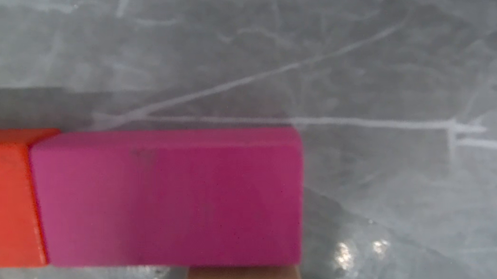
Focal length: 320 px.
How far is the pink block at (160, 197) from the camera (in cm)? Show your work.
Real span ≈ 5.9 cm
Edges: (38, 199), (301, 196)
Span in the image = √((301 - 38)² + (199 - 196)²) = 263 px
Depth = focal length × real span / span in the image = 320 × 5.9 / 263 = 7.2 cm
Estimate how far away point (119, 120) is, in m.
0.083
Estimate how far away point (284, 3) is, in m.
0.075
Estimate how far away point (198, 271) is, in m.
0.079
